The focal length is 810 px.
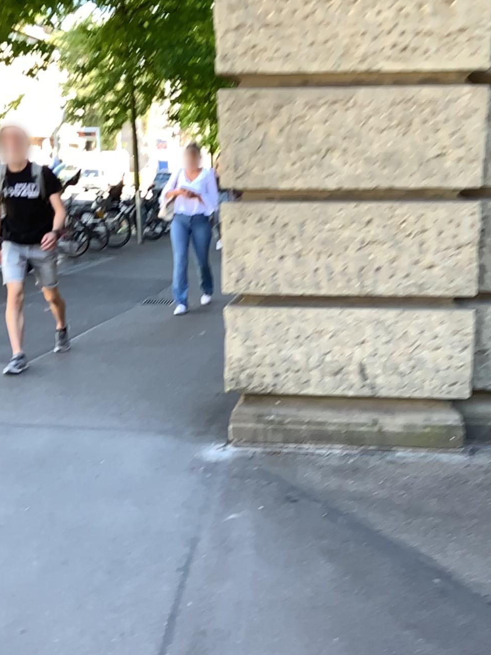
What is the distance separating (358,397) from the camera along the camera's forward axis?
4.06 meters

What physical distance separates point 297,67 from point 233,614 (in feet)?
8.01

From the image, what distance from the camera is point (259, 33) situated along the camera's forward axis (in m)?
3.76

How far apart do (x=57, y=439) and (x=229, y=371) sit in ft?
3.23

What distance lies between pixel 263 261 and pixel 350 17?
116 centimetres

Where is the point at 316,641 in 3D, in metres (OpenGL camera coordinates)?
(0.22, -0.96, -2.41)

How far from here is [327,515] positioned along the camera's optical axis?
3.34 meters

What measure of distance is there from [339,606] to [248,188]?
209 cm

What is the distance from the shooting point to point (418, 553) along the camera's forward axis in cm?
298

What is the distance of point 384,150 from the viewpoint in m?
3.79

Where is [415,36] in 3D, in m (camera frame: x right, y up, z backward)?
(0.76, 1.30, -3.66)

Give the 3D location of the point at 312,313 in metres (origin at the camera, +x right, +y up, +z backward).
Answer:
(0.33, 0.07, -3.98)

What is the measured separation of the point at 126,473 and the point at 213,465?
1.38 ft

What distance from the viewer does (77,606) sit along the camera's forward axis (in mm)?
2623

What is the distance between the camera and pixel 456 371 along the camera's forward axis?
3949 mm

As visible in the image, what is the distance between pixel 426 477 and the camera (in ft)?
12.2

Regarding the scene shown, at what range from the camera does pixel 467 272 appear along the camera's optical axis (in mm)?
3853
